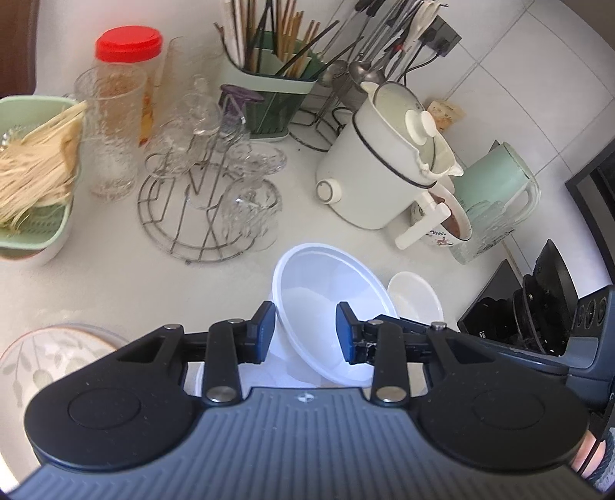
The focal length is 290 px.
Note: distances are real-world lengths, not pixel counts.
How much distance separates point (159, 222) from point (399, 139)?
0.32 metres

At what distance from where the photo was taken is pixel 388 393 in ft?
0.20

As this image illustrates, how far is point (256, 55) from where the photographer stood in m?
0.33

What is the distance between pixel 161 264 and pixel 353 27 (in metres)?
0.50

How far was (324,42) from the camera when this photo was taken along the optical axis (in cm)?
45.0

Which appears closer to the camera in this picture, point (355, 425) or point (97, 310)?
point (355, 425)

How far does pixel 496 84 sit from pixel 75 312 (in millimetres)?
1151

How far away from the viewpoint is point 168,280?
29.2 centimetres

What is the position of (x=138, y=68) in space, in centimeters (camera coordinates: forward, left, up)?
(25.1, 19.7, 20.4)

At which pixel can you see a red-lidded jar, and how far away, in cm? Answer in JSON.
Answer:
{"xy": [128, 46], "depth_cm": 22.6}

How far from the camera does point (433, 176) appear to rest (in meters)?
0.38

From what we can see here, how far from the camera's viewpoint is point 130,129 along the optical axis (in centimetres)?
24.7

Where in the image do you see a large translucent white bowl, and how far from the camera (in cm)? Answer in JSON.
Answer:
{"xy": [330, 292], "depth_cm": 22.9}

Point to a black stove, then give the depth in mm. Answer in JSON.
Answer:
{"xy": [538, 307], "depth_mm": 471}

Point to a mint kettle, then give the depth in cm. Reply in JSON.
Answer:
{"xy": [496, 184], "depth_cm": 58.4}

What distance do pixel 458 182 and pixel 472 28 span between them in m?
0.47

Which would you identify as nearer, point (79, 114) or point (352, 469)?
point (352, 469)

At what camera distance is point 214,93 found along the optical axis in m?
0.31

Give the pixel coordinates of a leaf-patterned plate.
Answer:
(50, 354)

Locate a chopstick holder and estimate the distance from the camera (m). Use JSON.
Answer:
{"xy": [276, 92], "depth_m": 0.394}

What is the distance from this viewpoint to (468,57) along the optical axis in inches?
26.16

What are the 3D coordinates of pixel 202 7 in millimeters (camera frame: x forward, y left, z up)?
(291, 149, 335)

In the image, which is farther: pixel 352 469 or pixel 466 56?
pixel 466 56
